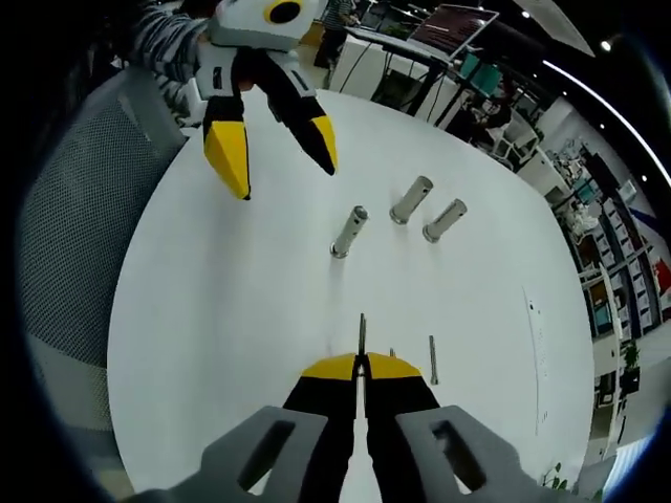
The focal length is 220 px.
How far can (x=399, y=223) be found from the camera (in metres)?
0.27

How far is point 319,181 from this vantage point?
258 millimetres

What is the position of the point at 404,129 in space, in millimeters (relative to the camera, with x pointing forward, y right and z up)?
(409, 116, 271)

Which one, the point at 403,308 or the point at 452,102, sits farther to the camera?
the point at 452,102

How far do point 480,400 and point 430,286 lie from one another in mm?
163

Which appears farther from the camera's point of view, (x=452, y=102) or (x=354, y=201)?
(x=452, y=102)

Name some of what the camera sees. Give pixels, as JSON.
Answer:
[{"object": "thin grey cotter pin", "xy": [361, 333]}]

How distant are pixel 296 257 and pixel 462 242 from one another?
0.23 meters

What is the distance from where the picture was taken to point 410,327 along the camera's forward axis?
0.21 metres

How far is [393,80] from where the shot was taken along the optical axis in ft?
5.48

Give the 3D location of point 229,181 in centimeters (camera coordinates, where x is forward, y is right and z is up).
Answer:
(9.7, -6.2, 3.8)

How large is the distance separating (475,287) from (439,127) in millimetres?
2095

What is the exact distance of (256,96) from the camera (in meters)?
0.32

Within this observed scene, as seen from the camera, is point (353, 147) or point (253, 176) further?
point (353, 147)

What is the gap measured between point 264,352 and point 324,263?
0.325 feet

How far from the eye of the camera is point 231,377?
13.8cm

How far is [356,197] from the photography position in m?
0.27

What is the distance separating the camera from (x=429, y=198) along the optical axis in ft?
1.03
